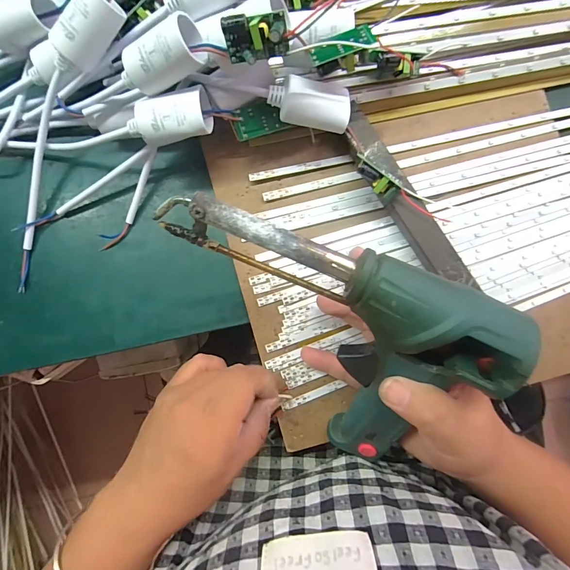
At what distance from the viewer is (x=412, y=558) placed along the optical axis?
168mm

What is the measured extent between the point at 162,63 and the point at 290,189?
0.112 m

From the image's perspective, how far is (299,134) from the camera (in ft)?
0.865

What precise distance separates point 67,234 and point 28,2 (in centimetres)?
14.7

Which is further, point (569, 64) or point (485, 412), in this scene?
point (569, 64)

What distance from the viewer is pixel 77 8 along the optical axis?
0.200 m

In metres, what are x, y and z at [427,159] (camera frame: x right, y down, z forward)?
(0.109, -0.096, 0.264)

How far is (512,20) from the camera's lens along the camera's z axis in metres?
0.243

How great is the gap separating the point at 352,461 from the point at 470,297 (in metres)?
0.145

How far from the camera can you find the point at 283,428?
0.847ft

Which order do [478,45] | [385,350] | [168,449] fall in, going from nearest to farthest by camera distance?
[385,350]
[168,449]
[478,45]

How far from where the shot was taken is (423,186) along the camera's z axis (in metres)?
0.262

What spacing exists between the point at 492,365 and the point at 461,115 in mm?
196

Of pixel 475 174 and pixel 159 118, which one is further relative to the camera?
pixel 475 174

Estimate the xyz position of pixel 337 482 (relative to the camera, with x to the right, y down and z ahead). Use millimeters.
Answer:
(33, 124, 216)

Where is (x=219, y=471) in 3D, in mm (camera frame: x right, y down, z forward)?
(-39, 113, 208)

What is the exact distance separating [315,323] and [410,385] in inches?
3.62

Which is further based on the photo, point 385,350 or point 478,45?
point 478,45

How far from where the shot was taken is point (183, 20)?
19.2 centimetres

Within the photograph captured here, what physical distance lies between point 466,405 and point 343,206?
155 millimetres

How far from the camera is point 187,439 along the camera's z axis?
0.204m

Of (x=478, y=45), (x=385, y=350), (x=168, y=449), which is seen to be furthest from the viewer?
(x=478, y=45)

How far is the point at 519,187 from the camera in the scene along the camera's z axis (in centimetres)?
26.5
